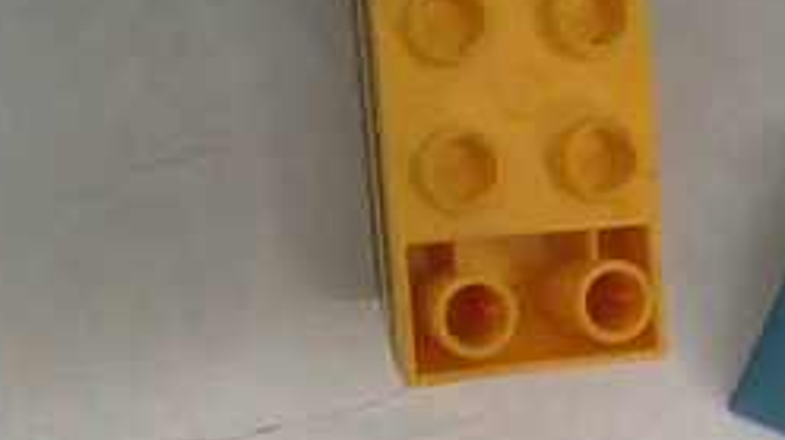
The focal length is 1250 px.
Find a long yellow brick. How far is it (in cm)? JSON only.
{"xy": [498, 99], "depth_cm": 13.9}
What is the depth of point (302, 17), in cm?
15.1
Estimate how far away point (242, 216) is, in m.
0.15
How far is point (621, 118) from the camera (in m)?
0.14
